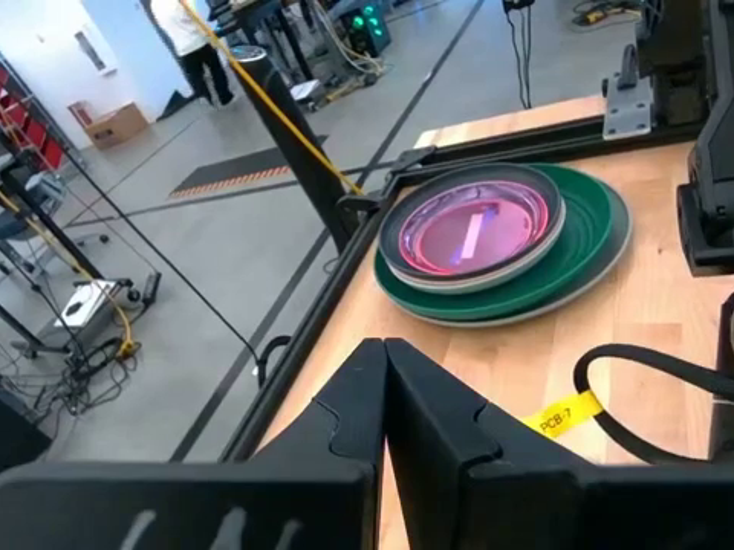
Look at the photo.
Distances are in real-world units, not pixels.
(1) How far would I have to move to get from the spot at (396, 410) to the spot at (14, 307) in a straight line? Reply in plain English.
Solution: Looks like 434.0 cm.
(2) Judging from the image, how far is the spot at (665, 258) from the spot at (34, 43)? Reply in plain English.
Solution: Roughly 743.6 cm.
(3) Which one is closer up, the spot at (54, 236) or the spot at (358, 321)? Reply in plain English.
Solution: The spot at (358, 321), it seems.
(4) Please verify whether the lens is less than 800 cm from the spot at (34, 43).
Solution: Yes
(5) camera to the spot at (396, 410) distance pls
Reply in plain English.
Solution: I'd estimate 9.4 cm.
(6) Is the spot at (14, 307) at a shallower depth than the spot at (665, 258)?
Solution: No
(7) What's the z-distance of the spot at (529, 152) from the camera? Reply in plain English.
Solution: 68.7 cm from the camera.
